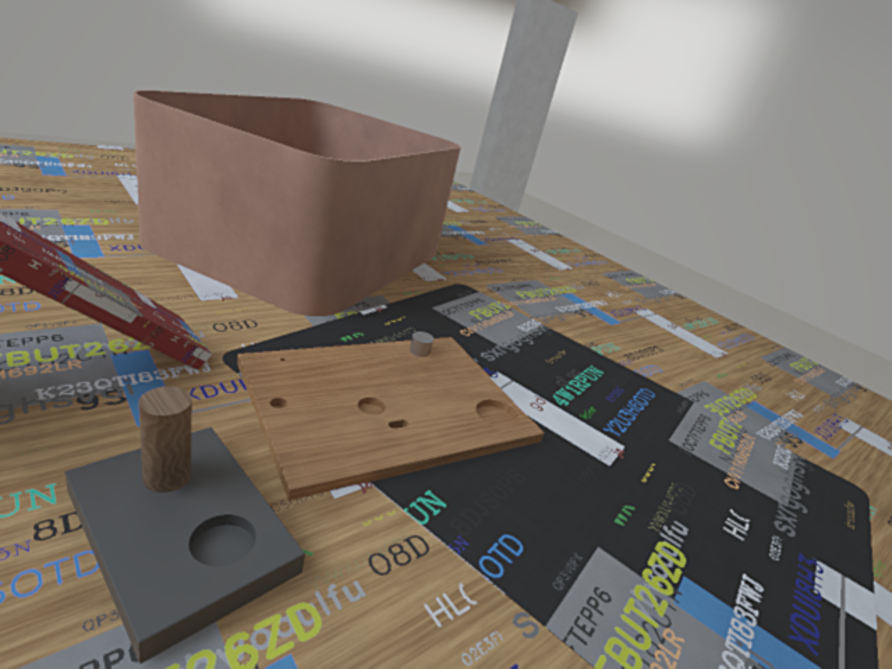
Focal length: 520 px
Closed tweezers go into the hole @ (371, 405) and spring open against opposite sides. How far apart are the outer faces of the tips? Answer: 19mm
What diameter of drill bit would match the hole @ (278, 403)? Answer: 11mm
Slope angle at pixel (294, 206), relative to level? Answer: 90°
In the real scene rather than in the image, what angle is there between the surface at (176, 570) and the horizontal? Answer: 0°
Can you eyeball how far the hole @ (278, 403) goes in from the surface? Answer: 6mm
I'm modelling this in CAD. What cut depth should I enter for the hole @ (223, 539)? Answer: 7mm
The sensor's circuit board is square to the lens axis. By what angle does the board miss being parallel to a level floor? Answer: 63°
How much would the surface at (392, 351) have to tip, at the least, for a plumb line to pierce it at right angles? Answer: 0°
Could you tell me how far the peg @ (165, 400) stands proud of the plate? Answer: 47mm
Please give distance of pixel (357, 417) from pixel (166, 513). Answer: 126mm
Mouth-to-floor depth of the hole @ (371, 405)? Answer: 6mm
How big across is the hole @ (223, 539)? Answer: 28mm
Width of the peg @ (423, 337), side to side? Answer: 18mm
